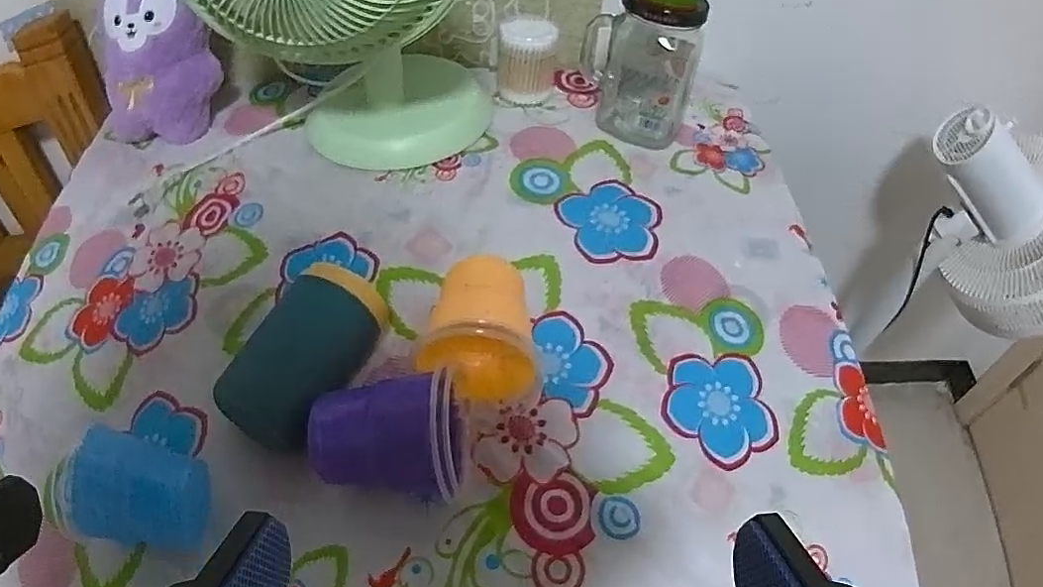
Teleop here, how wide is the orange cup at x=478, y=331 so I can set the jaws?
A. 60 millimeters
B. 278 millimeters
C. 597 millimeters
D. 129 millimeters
A
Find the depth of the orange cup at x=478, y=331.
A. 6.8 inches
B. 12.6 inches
B
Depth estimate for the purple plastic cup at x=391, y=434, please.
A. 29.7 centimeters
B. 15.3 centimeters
A
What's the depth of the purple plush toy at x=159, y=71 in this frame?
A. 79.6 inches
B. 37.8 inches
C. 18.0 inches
C
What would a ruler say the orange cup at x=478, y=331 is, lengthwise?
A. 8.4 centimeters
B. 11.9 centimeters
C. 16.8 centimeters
A
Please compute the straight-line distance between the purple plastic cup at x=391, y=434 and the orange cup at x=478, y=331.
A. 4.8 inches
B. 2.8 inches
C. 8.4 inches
B
